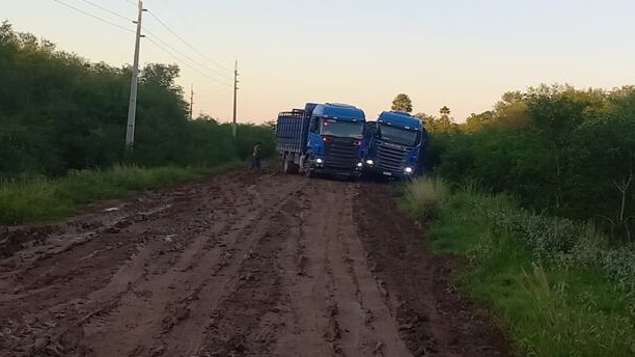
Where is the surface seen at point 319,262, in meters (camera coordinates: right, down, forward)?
(0.03, 1.47, 14.21)

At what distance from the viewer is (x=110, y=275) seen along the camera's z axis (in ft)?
39.0

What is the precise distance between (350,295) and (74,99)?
126ft

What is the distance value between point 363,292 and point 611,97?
30.6 m

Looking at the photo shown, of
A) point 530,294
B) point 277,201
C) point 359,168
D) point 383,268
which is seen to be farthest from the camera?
point 359,168

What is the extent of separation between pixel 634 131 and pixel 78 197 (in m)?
15.7

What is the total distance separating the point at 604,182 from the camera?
70.5 feet

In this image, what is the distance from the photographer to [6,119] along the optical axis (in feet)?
100

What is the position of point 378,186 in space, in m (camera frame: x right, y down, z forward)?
(2.87, 0.37, 38.05)

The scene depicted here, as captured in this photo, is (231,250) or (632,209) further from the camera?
(632,209)

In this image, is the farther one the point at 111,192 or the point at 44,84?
the point at 44,84

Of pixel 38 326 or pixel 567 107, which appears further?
pixel 567 107

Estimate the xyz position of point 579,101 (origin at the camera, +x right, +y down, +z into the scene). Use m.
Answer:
(10.42, -3.07, 31.83)

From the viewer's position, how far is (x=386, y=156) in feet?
131

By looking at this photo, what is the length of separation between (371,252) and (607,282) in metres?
5.56

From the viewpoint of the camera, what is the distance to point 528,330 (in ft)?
29.4

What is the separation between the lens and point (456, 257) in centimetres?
1498

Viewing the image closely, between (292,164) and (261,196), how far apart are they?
17.8 metres

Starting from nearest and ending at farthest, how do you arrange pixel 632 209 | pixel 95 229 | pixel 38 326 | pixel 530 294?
1. pixel 38 326
2. pixel 530 294
3. pixel 95 229
4. pixel 632 209

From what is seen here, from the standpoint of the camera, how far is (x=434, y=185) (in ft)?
88.3

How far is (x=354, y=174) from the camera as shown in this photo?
4028 cm

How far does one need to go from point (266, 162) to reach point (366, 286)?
52.8 m

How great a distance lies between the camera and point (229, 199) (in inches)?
1016
